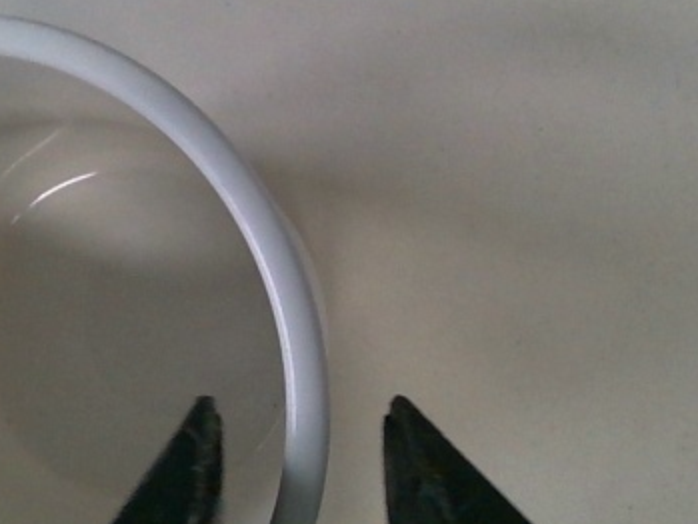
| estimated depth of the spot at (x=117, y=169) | 176 mm |
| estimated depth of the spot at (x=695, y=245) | 173 mm |
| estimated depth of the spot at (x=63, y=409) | 173 mm |
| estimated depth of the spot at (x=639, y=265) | 173 mm |
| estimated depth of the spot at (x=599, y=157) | 174 mm |
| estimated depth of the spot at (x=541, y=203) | 174 mm |
